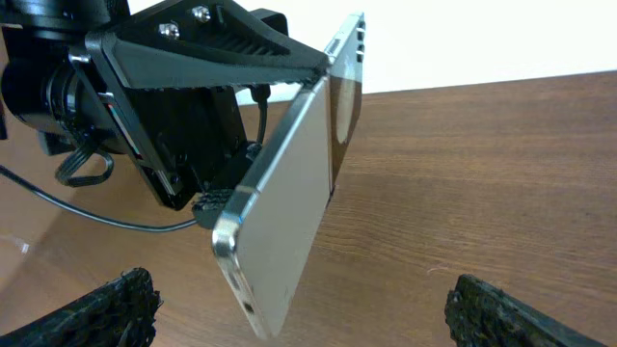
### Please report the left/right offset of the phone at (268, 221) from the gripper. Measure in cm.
Maybe 1.1 centimetres to the left.

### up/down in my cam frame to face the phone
Up, in the image.

